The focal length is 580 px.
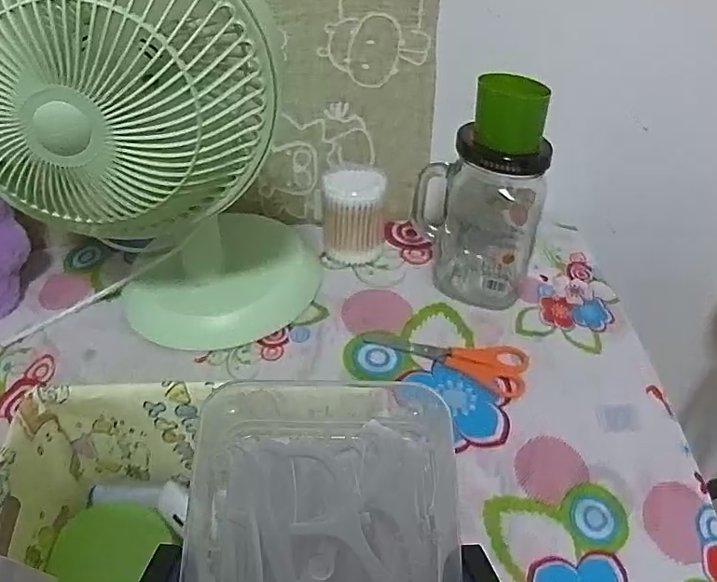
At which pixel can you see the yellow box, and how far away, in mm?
[88,428], 288 mm

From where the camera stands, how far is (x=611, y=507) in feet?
1.092

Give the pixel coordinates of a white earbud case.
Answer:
(173, 500)

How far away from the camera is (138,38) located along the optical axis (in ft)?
0.793

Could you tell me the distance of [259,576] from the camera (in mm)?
107

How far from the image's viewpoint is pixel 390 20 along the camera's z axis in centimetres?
46.3

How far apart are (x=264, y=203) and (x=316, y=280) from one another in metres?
0.125

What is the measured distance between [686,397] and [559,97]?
583mm

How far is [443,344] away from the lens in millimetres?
444

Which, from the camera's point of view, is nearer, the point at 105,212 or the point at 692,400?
the point at 105,212

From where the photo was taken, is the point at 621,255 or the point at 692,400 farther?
the point at 692,400

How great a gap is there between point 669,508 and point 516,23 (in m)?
0.416

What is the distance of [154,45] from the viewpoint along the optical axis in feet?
0.807

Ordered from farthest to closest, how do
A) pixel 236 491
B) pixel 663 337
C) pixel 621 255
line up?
pixel 663 337
pixel 621 255
pixel 236 491

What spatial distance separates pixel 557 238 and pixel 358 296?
0.229m

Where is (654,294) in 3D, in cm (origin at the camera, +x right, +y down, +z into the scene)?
(38.5, -1.1, 68.4)

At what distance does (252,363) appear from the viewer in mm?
424

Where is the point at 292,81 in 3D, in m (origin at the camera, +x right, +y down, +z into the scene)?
(-0.056, -0.191, 0.493)

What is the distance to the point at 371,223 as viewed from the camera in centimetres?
49.7
